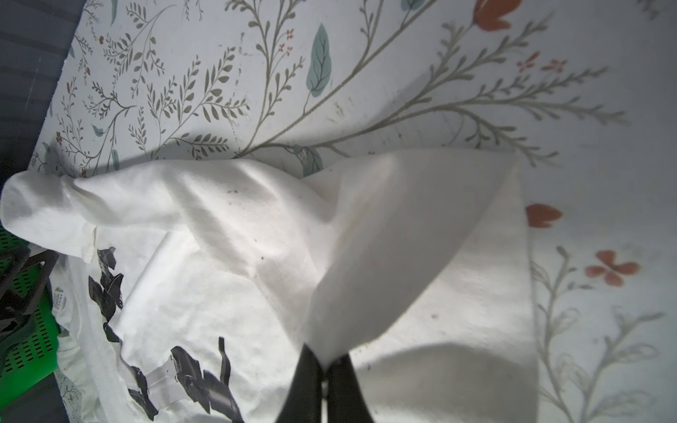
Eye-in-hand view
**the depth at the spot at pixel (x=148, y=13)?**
185 millimetres.

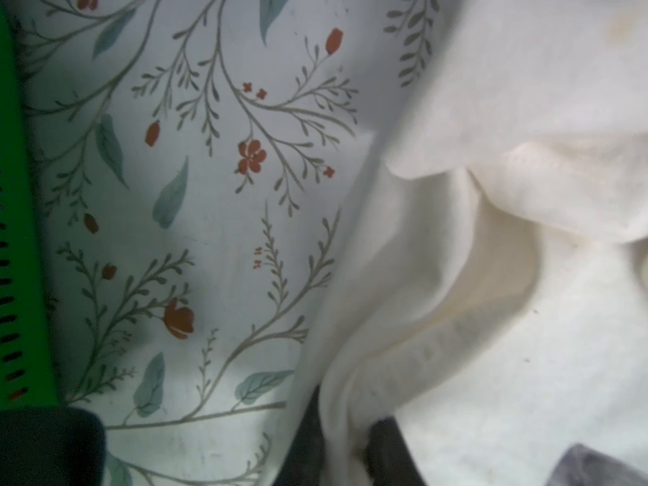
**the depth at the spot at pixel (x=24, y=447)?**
83 millimetres.

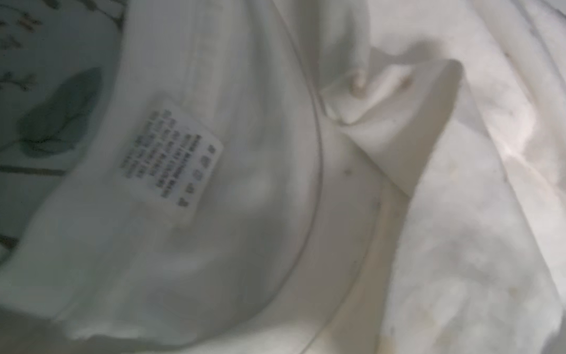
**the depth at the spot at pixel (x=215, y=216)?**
129 millimetres.

